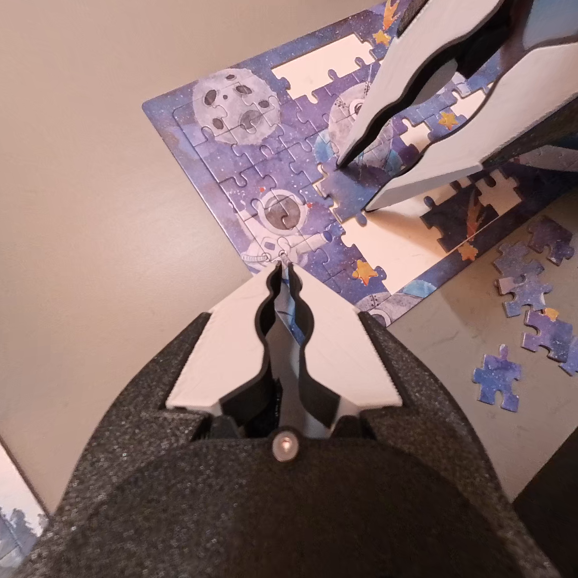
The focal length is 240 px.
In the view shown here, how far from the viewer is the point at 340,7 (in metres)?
0.199

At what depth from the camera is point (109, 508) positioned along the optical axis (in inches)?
1.69

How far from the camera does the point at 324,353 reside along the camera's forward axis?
0.256 feet

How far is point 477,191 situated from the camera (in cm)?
18.2

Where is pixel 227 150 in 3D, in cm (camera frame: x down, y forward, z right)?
(-9.5, 16.6, -4.2)

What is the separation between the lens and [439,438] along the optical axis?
5.7 cm

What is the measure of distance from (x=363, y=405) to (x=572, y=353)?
0.204 meters

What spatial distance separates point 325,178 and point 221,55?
0.396 feet

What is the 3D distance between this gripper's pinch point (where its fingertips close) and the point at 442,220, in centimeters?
11.8

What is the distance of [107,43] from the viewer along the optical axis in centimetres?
16.8

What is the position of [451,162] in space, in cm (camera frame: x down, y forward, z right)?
(-6.2, 11.9, 7.9)

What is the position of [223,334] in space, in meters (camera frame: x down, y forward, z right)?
(0.016, 0.085, -0.023)

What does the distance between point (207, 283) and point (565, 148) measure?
0.992 feet

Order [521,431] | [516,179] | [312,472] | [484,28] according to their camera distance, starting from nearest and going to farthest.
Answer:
[312,472] → [484,28] → [521,431] → [516,179]

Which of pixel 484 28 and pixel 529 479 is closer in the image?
pixel 484 28

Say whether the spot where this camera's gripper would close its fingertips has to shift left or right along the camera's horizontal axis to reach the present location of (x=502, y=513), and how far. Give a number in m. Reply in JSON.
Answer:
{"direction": "right", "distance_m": 0.040}

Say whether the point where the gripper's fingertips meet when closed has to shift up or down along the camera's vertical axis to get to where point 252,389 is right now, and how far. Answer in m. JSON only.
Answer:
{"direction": "down", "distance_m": 0.042}

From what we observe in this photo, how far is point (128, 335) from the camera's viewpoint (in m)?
0.139

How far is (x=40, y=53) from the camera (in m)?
0.160

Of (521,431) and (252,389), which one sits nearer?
(252,389)

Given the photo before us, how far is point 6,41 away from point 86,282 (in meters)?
0.173

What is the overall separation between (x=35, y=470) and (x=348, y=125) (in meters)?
0.280

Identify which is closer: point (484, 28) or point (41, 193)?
point (484, 28)

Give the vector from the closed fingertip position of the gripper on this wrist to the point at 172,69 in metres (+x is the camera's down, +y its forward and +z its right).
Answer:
(-0.140, 0.018, -0.082)

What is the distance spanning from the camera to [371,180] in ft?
0.571

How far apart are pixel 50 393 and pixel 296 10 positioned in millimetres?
315

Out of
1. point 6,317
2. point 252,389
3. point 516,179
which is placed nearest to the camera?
point 252,389
